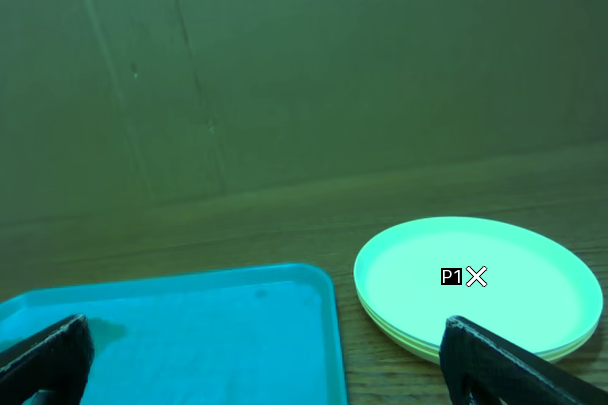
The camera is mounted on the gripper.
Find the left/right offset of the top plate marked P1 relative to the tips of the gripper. Right 0.199 m
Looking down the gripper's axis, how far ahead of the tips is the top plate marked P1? 0.212 m
